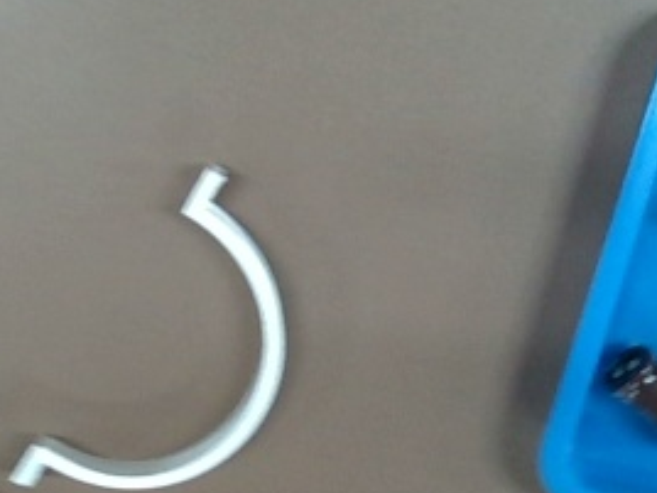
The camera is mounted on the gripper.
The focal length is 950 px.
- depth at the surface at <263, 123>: 48.5cm.
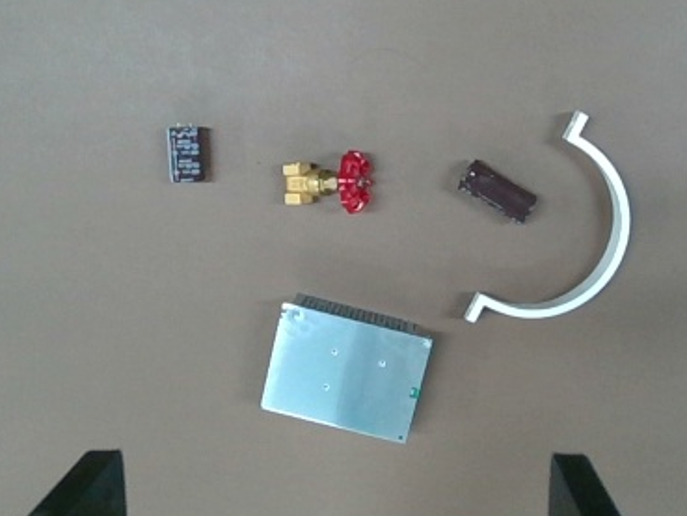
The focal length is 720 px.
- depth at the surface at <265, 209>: 64.0cm.
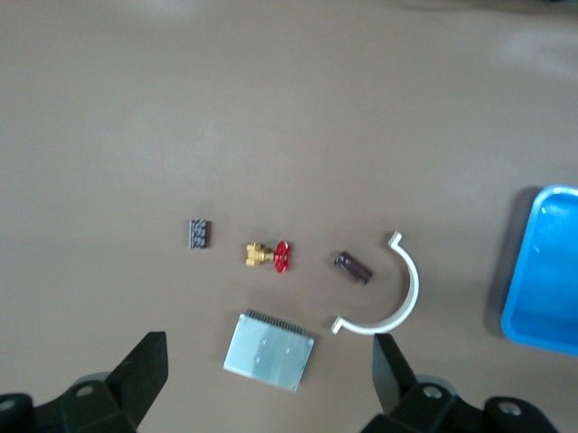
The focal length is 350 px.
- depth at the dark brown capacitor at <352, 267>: 57.5cm.
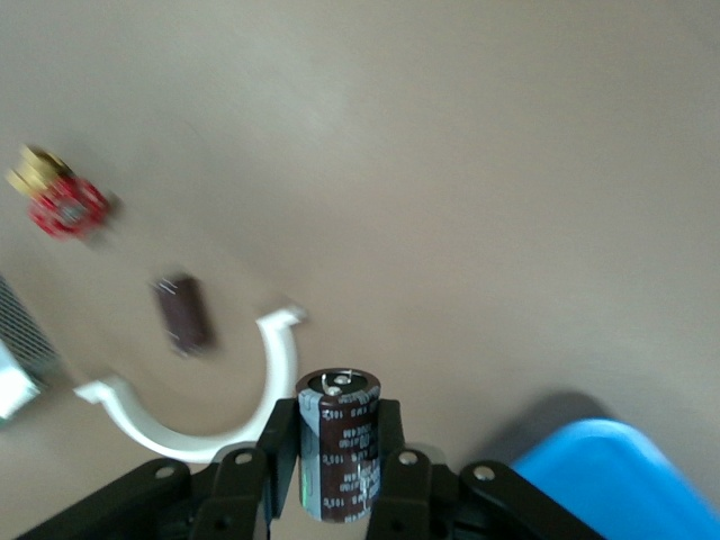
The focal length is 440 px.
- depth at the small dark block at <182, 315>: 34.0cm.
